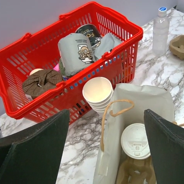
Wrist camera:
Robot, how far forward along the gripper's axis is the lidded coffee cup seen at (135, 140) from your fingertips in inches?
about 2.8 inches

Quick one: lateral offset from the jaws to the lidded coffee cup seen at (135, 140) in inches?
right by 2.5 inches

The brown paper bag seen at (142, 99) sits on which side of the fingers, left or right?
right

how far forward along the gripper's axis is the brown paper bag seen at (142, 99) relative to the finger tips
[inches]
about 5.0 inches

